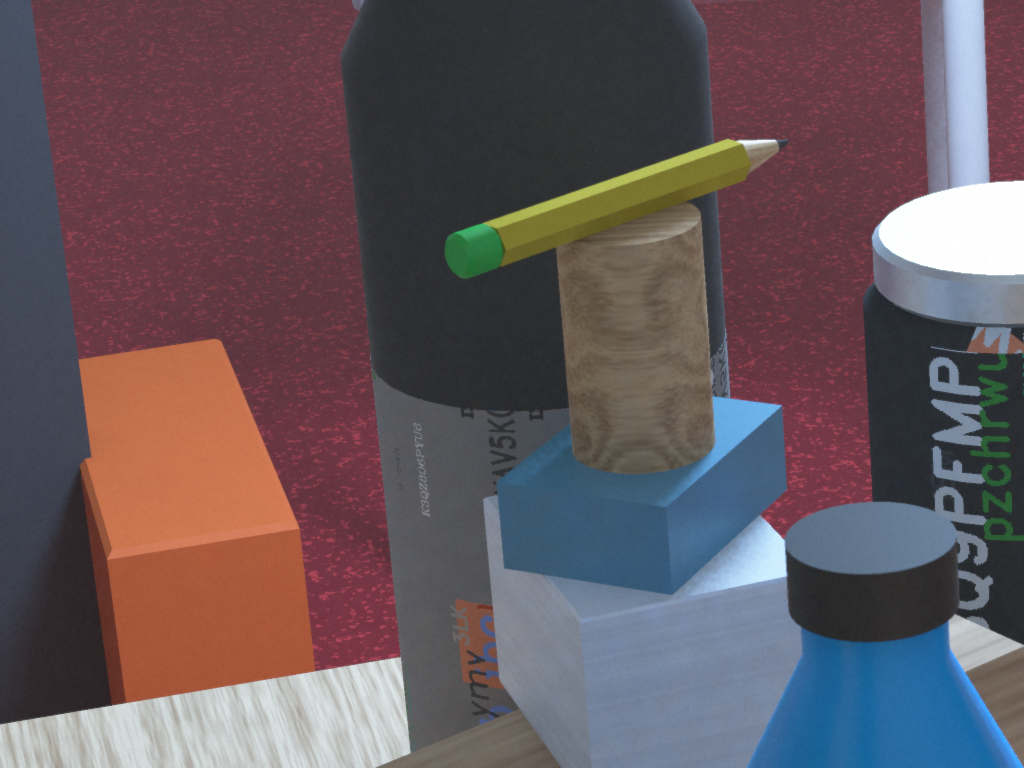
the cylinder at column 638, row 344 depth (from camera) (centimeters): 81.3
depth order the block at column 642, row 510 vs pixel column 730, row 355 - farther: pixel column 730, row 355
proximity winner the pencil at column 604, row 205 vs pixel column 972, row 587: pencil at column 604, row 205
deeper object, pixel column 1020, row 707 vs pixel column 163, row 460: pixel column 163, row 460
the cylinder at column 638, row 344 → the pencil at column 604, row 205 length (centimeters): 3.1
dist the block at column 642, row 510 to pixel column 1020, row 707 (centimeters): 13.2
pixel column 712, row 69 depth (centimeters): 378.7
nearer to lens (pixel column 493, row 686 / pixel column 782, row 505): pixel column 493, row 686
